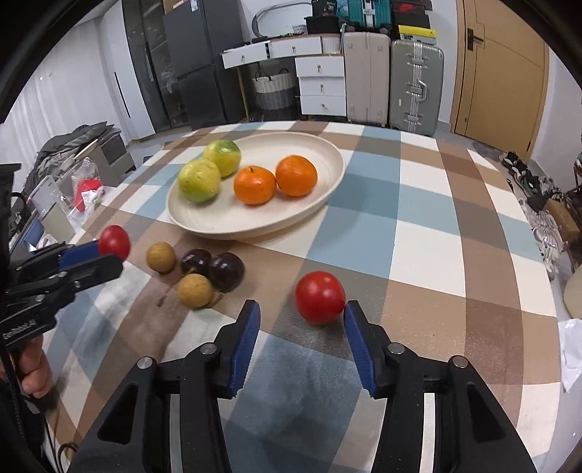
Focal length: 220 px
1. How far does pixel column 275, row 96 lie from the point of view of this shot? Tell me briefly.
Around 67.1in.
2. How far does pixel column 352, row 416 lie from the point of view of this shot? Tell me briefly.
Around 4.3in.
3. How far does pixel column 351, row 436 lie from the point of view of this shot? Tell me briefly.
Around 3.9in.
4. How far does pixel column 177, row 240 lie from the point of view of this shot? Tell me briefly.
Around 8.9in.
